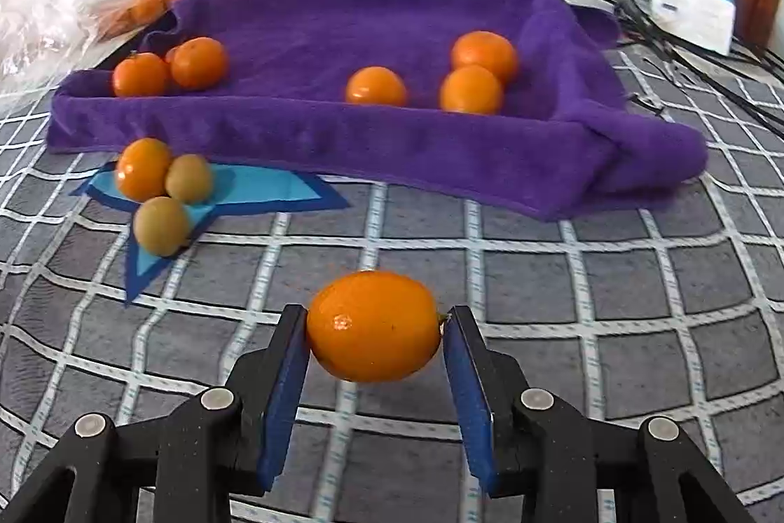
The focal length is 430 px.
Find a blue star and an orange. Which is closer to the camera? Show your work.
Blue star: at (243, 190), depth ≈ 21.1 cm
Orange: at (374, 327), depth ≈ 10.3 cm
Depths: 10.3 < 21.1
Closer to the camera: orange
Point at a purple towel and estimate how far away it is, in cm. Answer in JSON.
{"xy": [341, 123], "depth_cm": 19.2}
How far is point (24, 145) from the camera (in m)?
0.269
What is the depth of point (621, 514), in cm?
5.5
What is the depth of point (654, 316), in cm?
14.0
